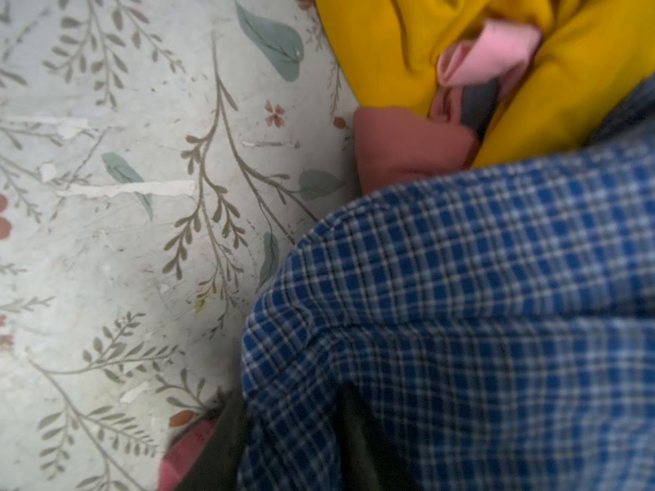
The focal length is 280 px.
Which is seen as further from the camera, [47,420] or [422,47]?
[422,47]

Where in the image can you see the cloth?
[473,276]

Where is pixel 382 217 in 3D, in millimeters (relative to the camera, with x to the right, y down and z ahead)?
(15, -8, 79)

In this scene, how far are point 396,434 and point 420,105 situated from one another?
0.500 ft

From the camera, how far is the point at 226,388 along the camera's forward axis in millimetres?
131

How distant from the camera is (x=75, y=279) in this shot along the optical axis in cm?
8.6

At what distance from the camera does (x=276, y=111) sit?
11.9cm

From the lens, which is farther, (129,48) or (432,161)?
(432,161)

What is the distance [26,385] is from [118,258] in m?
0.048

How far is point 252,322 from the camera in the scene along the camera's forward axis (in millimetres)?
78

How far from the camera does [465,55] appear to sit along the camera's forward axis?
5.62 inches

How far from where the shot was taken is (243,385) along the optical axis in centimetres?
7.7

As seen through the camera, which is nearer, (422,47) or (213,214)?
(213,214)

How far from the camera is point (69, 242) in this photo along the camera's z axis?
3.25 inches

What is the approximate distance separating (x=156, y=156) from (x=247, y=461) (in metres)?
0.095

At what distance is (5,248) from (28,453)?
2.70 inches

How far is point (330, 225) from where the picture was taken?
8.0 cm

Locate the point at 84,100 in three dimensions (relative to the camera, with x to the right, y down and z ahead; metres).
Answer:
(-0.077, -0.043, 0.078)
